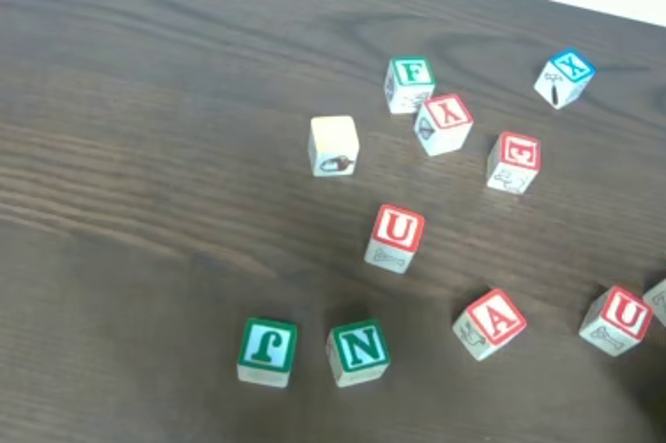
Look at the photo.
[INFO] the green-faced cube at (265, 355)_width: 0.029 m
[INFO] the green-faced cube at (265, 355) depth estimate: 0.326 m
